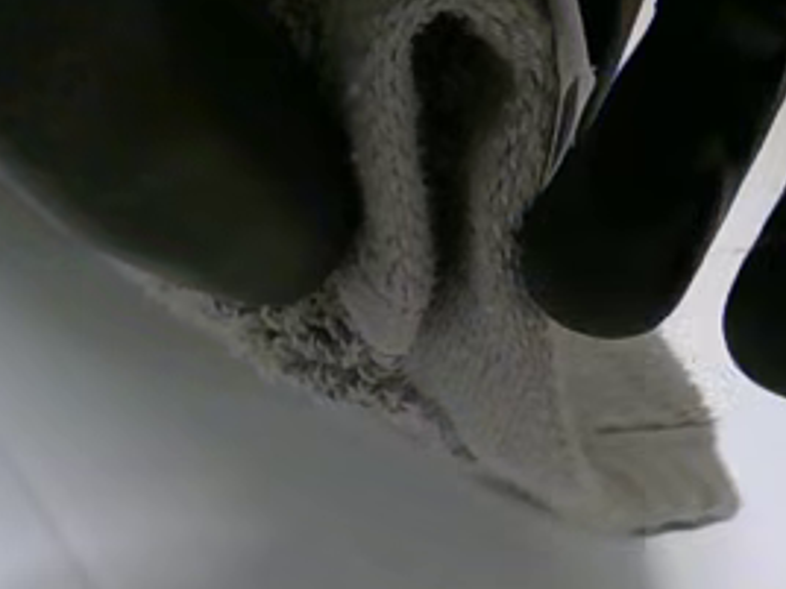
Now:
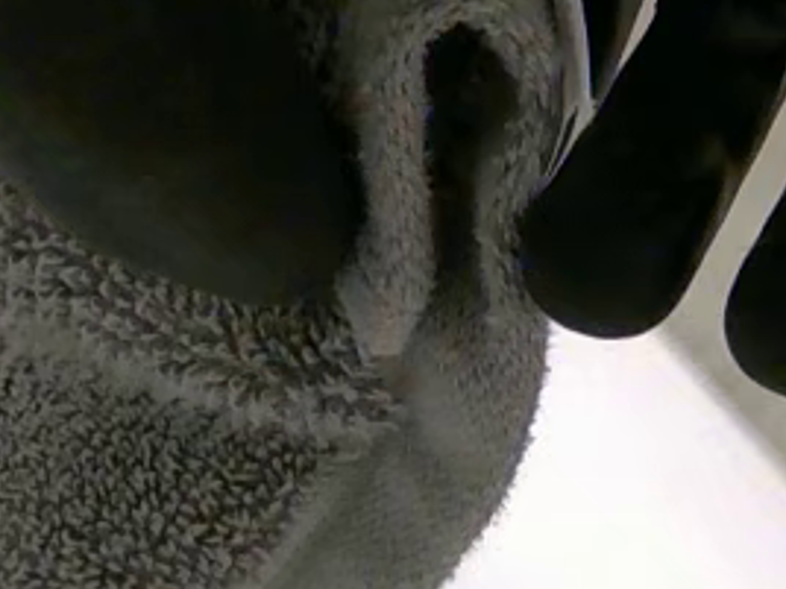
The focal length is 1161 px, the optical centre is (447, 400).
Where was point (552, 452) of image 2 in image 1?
out of view
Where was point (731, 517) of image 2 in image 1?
out of view
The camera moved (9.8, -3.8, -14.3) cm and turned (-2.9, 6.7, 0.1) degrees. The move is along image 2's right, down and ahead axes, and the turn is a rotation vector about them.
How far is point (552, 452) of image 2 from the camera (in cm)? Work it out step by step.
Same point in image 1: out of view, so can't triangulate
Estimated depth ≈ 61.8 cm
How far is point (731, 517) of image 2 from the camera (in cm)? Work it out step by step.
Same point in image 1: out of view, so can't triangulate
Estimated depth ≈ 68.5 cm
